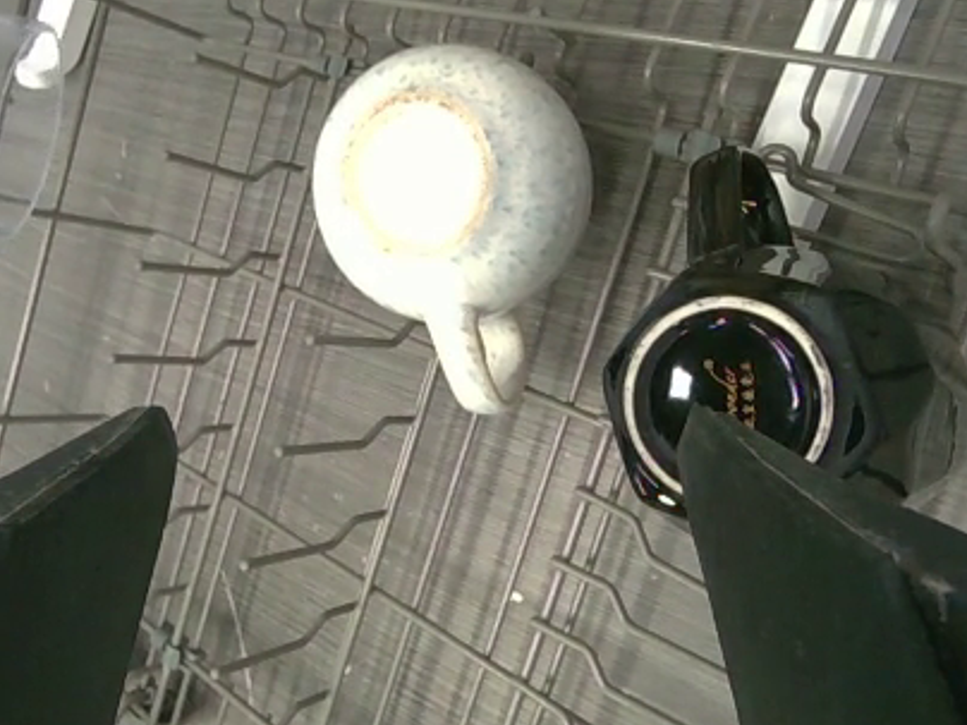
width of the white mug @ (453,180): 9 cm
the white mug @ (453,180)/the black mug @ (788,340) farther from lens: The white mug
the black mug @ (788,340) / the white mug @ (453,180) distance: 13 cm
